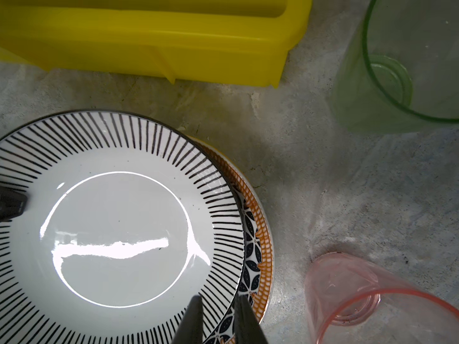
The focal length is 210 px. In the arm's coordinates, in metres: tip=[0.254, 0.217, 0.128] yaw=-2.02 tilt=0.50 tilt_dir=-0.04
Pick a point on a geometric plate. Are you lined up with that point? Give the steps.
Geometric plate: pixel (250, 235)
Where the gripper would land: (235, 252)
Offset right in the picture ≈ 0.012 m
Offset up in the picture ≈ 0.011 m
Picture right, in the arm's axes = (cos(yaw), sin(yaw)) = (cos(-2.02), sin(-2.02)) = (-0.434, -0.901)
Picture up, in the arm's axes = (-sin(yaw), cos(yaw)) = (0.901, -0.434)
Move = offset right · picture right + offset up · picture up = 0.012 · (-0.434, -0.901) + 0.011 · (0.901, -0.434) = (0.005, -0.016) m
Target = tip + move = (0.254, 0.217) + (0.005, -0.016) = (0.259, 0.201) m
Length of the move = √(0.005² + (-0.016)²) = 0.017 m
Lined up (within 0.02 m)? 0.017 < 0.02, so yes
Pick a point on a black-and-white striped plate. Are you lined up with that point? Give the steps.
Black-and-white striped plate: pixel (116, 235)
Where the gripper would land: (235, 252)
Offset right in the picture ≈ -0.099 m
Offset up in the picture ≈ 0.010 m
Picture right, in the arm's axes = (cos(yaw), sin(yaw)) = (cos(-2.02), sin(-2.02)) = (-0.434, -0.901)
Picture up, in the arm's axes = (-sin(yaw), cos(yaw)) = (0.901, -0.434)
Move = offset right · picture right + offset up · picture up = -0.099 · (-0.434, -0.901) + 0.010 · (0.901, -0.434) = (0.052, 0.085) m
Target = tip + move = (0.254, 0.217) + (0.052, 0.085) = (0.306, 0.302) m
Length of the move = √(0.052² + 0.085²) = 0.100 m
Lined up (within 0.02 m)? 0.100 ≥ 0.02, so no
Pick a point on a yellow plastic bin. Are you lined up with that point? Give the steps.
Yellow plastic bin: pixel (136, 42)
Where the gripper would land: (235, 252)
Offset right in the picture ≈ -0.054 m
Offset up in the picture ≈ 0.130 m
Picture right, in the arm's axes = (cos(yaw), sin(yaw)) = (cos(-2.02), sin(-2.02)) = (-0.434, -0.901)
Picture up, in the arm's axes = (-sin(yaw), cos(yaw)) = (0.901, -0.434)
Move = offset right · picture right + offset up · picture up = -0.054 · (-0.434, -0.901) + 0.130 · (0.901, -0.434) = (0.141, -0.008) m
Target = tip + move = (0.254, 0.217) + (0.141, -0.008) = (0.395, 0.209) m
Length of the move = √(0.141² + (-0.008)²) = 0.141 m
Lined up (within 0.02 m)? 0.141 ≥ 0.02, so no
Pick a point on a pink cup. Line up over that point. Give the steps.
Pink cup: pixel (381, 313)
Where the gripper would land: (235, 252)
Offset right in the picture ≈ 0.127 m
Offset up in the picture ≈ -0.060 m
Picture right, in the arm's axes = (cos(yaw), sin(yaw)) = (cos(-2.02), sin(-2.02)) = (-0.434, -0.901)
Picture up, in the arm's axes = (-sin(yaw), cos(yaw)) = (0.901, -0.434)
Move = offset right · picture right + offset up · picture up = 0.127 · (-0.434, -0.901) + (-0.060) · (0.901, -0.434) = (-0.109, -0.088) m
Target = tip + move = (0.254, 0.217) + (-0.109, -0.088) = (0.145, 0.129) m
Length of the move = √((-0.109)² + (-0.088)²) = 0.140 m
Lined up to begin with (within 0.02 m)? 0.140 ≥ 0.02, so no
